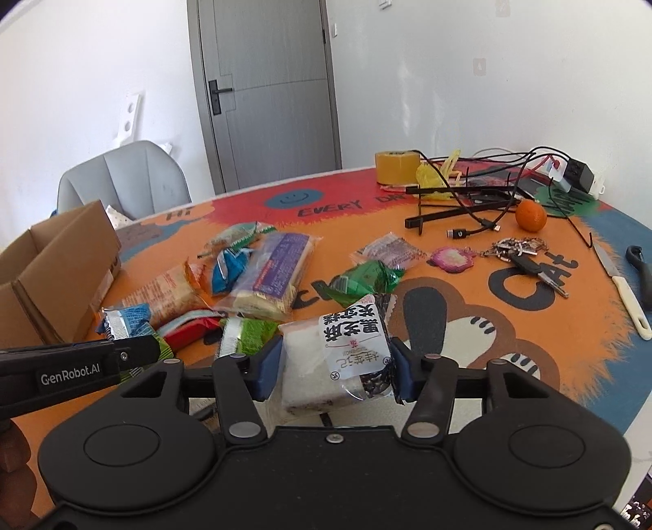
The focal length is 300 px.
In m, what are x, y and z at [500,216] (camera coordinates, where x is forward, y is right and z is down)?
(0.325, 0.200, -0.064)

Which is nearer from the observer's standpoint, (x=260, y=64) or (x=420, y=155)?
(x=420, y=155)

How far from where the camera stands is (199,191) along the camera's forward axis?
5.878 ft

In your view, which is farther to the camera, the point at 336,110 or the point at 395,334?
the point at 336,110

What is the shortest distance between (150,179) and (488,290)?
101.8cm

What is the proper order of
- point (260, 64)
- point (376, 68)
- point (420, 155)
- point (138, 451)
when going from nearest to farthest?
point (138, 451)
point (420, 155)
point (376, 68)
point (260, 64)

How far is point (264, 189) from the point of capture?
1.800ft

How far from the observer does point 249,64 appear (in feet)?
4.903

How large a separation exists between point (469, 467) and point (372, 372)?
0.070 m

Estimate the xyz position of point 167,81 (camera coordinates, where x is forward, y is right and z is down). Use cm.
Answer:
(137.3, -101.3, -113.1)

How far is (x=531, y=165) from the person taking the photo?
0.532 meters

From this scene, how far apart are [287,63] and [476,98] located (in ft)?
4.493

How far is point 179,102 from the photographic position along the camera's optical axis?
1468 mm

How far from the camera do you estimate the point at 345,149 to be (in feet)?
6.031

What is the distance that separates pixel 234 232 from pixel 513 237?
31.4 centimetres

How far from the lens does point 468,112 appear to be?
0.739 metres

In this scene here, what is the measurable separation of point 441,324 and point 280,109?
73.47 inches

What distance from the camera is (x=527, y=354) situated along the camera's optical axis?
6.85 inches

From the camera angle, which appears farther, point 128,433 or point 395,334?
point 395,334

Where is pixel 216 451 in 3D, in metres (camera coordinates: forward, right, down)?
(0.049, -0.023, 0.036)

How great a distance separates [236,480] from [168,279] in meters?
0.217

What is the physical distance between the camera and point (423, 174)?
425 millimetres

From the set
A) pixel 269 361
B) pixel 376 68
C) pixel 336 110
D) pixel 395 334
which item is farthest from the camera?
pixel 336 110
